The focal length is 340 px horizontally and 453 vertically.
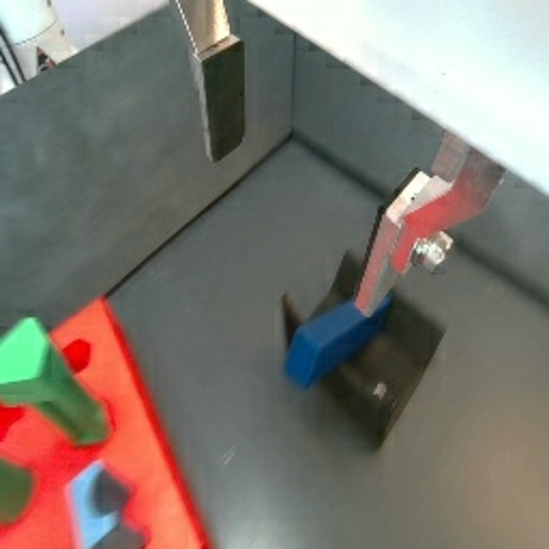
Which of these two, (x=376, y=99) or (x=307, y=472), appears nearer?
(x=307, y=472)

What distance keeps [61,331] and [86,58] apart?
0.26 m

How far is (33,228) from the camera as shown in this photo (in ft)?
1.30

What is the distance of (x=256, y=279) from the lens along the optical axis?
425 mm

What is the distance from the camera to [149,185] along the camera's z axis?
0.45 metres

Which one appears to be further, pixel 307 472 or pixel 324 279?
pixel 324 279

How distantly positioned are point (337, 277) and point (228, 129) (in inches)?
10.07

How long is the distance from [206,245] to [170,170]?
94 millimetres

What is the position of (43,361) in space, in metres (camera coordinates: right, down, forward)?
(-0.147, 0.042, 0.217)

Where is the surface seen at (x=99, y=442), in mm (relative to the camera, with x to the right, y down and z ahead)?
(-146, 108, 289)

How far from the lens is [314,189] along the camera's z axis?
0.50m

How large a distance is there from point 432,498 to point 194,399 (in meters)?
0.24

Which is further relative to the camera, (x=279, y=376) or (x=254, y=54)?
(x=254, y=54)

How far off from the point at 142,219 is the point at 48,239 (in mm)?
111

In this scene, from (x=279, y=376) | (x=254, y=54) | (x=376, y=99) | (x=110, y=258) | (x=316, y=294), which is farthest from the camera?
(x=254, y=54)

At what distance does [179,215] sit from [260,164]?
5.84 inches

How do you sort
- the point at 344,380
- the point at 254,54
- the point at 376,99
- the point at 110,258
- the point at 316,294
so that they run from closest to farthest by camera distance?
the point at 344,380, the point at 316,294, the point at 110,258, the point at 376,99, the point at 254,54

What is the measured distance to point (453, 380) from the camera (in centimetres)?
33.7

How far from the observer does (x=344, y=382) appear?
297 millimetres

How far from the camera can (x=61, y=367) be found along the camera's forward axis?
0.23 meters

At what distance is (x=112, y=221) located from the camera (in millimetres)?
435

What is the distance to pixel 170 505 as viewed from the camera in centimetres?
26.1

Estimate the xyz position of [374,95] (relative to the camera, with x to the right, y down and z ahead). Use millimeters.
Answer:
(151, -194, 476)
